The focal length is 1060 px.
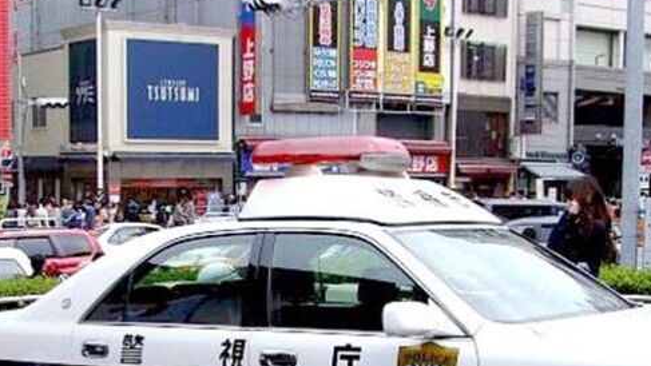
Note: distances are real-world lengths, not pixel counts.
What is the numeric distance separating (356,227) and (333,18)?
33.6 m

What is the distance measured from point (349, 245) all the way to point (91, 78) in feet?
105

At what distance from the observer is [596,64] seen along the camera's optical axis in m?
47.7

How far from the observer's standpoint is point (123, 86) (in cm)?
3537

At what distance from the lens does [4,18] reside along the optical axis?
33.3 m

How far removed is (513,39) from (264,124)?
41.9ft

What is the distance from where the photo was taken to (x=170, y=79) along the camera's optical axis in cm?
3615

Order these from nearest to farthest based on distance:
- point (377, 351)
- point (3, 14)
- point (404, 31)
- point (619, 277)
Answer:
point (377, 351)
point (619, 277)
point (3, 14)
point (404, 31)

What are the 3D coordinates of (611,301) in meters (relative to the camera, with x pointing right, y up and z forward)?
(1.47, -0.61, 5.42)

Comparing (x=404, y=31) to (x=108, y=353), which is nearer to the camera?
(x=108, y=353)

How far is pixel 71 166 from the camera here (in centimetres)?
3763

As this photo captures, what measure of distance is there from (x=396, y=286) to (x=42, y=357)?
2108 millimetres

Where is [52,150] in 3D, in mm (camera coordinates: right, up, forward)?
(-9960, 1187, 38716)

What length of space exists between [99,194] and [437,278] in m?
29.4

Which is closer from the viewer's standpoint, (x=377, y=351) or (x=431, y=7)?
(x=377, y=351)

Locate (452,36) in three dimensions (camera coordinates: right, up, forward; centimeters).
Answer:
(486, 559, 4094)

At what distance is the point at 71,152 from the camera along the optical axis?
37.0 metres

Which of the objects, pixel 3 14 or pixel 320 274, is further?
pixel 3 14

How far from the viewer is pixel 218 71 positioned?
37121 millimetres

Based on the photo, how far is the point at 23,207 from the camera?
31.1 meters

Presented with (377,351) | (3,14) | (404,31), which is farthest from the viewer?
(404,31)

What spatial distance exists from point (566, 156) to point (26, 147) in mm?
22487

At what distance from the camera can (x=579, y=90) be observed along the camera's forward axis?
154 feet
